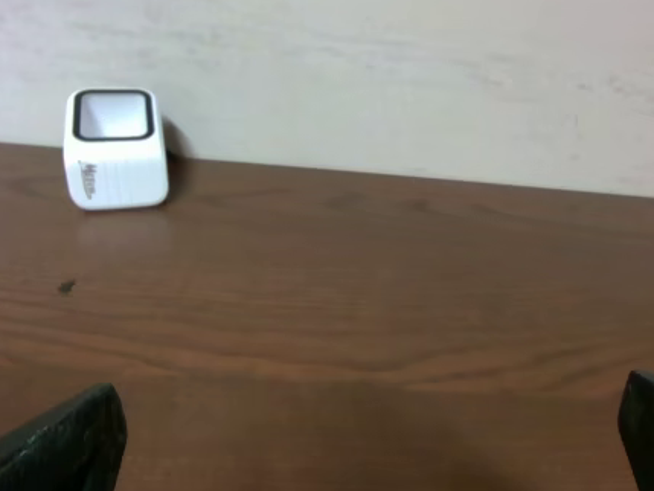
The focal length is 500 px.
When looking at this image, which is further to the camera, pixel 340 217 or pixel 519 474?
pixel 340 217

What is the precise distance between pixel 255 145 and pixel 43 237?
0.248 m

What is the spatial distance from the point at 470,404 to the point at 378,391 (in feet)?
0.189

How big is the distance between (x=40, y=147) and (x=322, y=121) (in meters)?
0.338

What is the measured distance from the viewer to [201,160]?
0.601 metres

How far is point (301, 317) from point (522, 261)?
8.74 inches

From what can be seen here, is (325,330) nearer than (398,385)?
No

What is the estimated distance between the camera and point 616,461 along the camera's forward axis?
0.894 feet

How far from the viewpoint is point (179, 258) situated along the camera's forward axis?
0.426 metres

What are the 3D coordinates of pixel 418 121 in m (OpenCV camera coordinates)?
(0.107, -0.144, 0.565)

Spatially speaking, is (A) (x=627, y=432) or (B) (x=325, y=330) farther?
(B) (x=325, y=330)

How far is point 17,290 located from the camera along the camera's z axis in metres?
0.379

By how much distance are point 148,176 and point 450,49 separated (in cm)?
33.7

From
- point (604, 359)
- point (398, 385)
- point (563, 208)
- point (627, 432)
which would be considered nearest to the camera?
point (627, 432)

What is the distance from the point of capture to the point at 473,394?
31.1 cm

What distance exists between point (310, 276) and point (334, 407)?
137 millimetres

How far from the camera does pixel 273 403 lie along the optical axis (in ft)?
0.982

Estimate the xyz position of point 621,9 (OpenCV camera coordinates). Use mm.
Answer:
(307, -246, 489)

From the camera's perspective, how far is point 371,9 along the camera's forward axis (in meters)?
0.508

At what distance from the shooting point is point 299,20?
51.9cm

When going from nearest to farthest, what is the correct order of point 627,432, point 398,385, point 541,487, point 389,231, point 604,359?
point 627,432
point 541,487
point 398,385
point 604,359
point 389,231

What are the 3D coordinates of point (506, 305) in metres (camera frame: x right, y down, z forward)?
(0.147, 0.049, 0.394)

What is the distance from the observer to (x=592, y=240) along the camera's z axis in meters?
0.496
